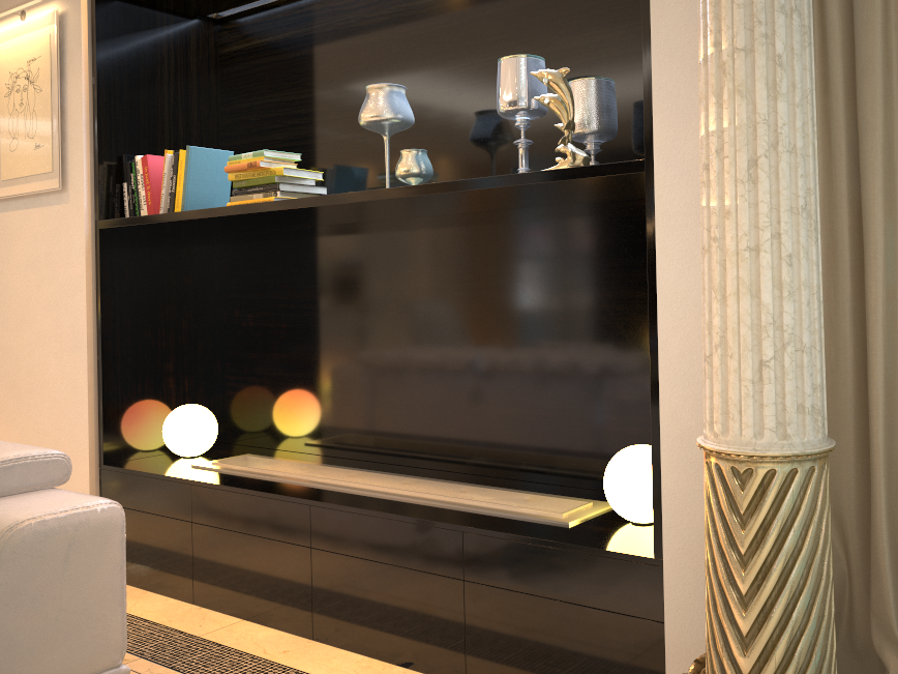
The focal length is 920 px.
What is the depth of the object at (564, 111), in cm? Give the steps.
Edges: (547, 69), (571, 167)
Physical size ≈ 27.5 cm
Apparent size = √((571 - 547)² + (167 - 69)²) = 101 px
Depth = focal length · physical size / apparent size = 920 · 27.5 / 101 = 250.5 cm
